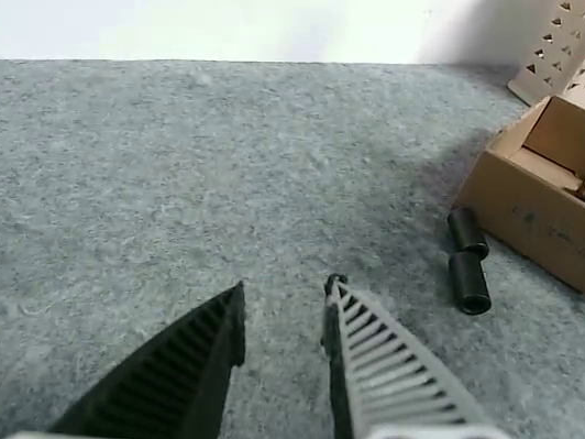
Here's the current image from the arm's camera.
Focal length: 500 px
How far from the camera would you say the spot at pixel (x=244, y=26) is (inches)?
16.9in
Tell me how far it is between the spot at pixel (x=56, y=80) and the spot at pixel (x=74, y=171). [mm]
108mm
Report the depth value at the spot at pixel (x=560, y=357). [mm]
268mm
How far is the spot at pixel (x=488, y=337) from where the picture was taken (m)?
0.267m
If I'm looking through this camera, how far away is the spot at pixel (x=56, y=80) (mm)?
360mm
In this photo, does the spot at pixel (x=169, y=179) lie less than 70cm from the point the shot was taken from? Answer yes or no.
Yes
